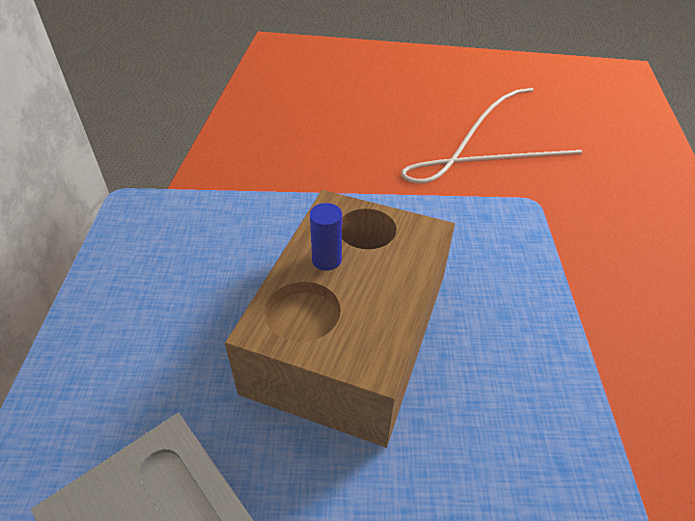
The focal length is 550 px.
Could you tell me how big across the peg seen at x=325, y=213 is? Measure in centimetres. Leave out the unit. 2.0
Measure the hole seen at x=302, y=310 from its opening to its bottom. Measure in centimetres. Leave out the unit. 1.1
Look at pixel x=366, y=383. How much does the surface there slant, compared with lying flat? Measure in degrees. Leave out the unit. 1
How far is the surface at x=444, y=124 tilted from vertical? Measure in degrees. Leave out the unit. 90
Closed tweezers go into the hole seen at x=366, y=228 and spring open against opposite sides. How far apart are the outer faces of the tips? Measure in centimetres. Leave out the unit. 4.2
